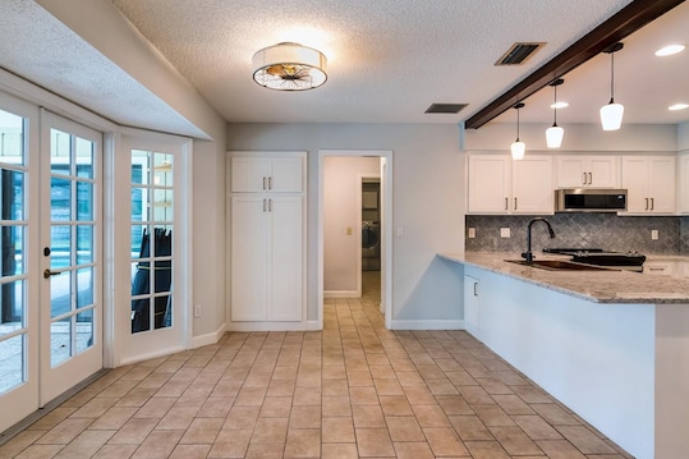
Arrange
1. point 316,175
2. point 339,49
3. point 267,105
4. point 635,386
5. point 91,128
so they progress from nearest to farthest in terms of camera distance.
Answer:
point 635,386 < point 339,49 < point 91,128 < point 267,105 < point 316,175

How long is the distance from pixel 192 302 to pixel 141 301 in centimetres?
48

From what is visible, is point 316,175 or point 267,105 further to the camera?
point 316,175

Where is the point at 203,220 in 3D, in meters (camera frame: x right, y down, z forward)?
(-1.48, -0.10, 3.95)

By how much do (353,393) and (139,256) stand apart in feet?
7.59

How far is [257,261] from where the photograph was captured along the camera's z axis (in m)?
4.44

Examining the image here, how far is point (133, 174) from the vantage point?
345 cm

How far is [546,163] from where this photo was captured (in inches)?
180

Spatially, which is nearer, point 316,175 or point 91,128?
point 91,128

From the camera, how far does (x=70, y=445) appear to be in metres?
2.15

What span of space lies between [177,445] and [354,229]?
15.0 feet

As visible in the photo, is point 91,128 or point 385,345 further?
point 385,345

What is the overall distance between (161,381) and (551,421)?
9.37 ft

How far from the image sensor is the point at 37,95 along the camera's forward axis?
2348 millimetres

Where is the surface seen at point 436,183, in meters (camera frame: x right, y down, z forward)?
(1.11, -0.56, 4.59)

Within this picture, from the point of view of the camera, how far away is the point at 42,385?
2.56m

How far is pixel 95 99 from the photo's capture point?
262cm

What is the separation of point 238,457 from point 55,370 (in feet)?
5.39

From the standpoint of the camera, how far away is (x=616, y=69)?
116 inches

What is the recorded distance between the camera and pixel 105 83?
234 centimetres

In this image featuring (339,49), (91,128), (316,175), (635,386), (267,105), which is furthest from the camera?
(316,175)

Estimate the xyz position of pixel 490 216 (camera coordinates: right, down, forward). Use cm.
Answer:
(185, -17, 482)

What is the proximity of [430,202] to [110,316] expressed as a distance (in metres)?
3.53
